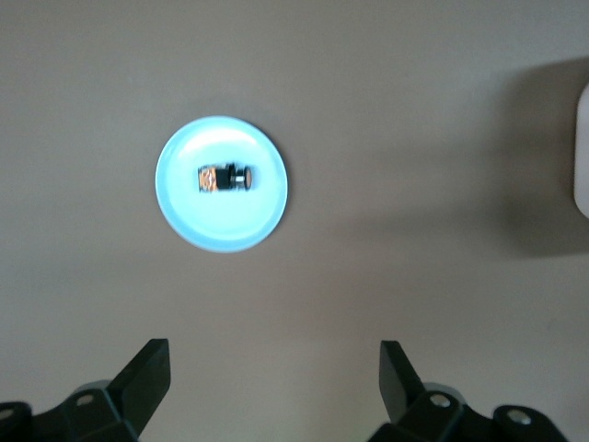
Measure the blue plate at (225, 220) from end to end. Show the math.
Physical size ≈ 18.9 cm
Opposite edges: (221, 116), (221, 251)
Apparent size = 251 − 116 = 135 px
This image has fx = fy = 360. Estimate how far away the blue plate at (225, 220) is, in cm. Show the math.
Depth = focal length × physical size ÷ apparent size = 360 × 18.9 ÷ 135 = 50.4 cm
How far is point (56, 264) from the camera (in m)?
0.56
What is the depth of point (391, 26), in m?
0.44
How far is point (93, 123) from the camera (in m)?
0.50
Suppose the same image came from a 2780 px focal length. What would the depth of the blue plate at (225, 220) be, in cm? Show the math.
Depth = focal length × physical size ÷ apparent size = 2780 × 18.9 ÷ 135 = 389.2 cm
